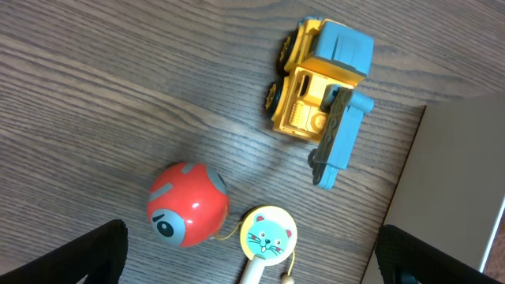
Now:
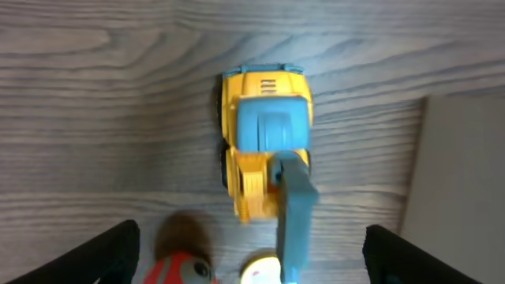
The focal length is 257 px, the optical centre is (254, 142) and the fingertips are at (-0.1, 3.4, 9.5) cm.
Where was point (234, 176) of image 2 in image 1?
[293, 89]
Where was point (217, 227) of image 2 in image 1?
[237, 161]
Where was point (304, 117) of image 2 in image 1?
[370, 51]
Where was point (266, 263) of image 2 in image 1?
[273, 210]
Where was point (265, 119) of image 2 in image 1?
[343, 39]
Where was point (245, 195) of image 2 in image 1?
[307, 95]
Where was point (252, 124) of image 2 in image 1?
[333, 38]
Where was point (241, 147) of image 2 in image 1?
[318, 52]
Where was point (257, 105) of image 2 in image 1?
[340, 28]
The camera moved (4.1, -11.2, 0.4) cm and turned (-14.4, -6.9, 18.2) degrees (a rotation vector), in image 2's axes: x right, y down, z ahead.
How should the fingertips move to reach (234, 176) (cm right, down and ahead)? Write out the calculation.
Same point in image 1: (293, 89)
Lens distortion: small
Without the rotation = (293, 89) rotated by (14.4, 6.9, -18.2) degrees = (298, -1)
Parallax in y = -1 - 176 = -177 px
Pixels from centre = -1 - 142 = -143 px
Depth = (focal length · move down - pixels from centre · move ahead) / parallax = (257 · (-11.2) - (-143) · 0.4) / (-177) = (-2878.4 - (-57.2)) / (-177) = -2821.2 / (-177) = 15.9 cm
Right of the camera = (x - centre x) · depth / focal length = (234 - 254) · 15.9 / 257 = -1.2 cm
Down from the camera = (y - centre y) · depth / focal length = (176 - 142) · 15.9 / 257 = 2.1 cm
From the fingertips = (right, down, depth) - fingertips = (-1.2, 2.1, 15.9) - (-0.1, 3.4, 9.5) = (-1.1, -1.3, 6.4) cm
Between the fingers? no
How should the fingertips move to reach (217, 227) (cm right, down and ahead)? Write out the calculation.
Same point in image 1: (237, 161)
Lens distortion: small
Without the rotation = (237, 161) rotated by (14.4, 6.9, -18.2) degrees = (264, 96)
Parallax in y = 96 - 227 = -131 px
Pixels from centre = 96 - 142 = -46 px
Depth = (focal length · move down - pixels from centre · move ahead) / parallax = (257 · (-11.2) - (-46) · 0.4) / (-131) = (-2878.4 - (-18.4)) / (-131) = -2860 / (-131) = 21.8 cm
Right of the camera = (x - centre x) · depth / focal length = (217 - 254) · 21.8 / 257 = -3.1 cm
Down from the camera = (y - centre y) · depth / focal length = (227 - 142) · 21.8 / 257 = 7.2 cm
From the fingertips = (right, down, depth) - fingertips = (-3.1, 7.2, 21.8) - (-0.1, 3.4, 9.5) = (-3.0, 3.8, 12.3) cm
Between the fingers? no
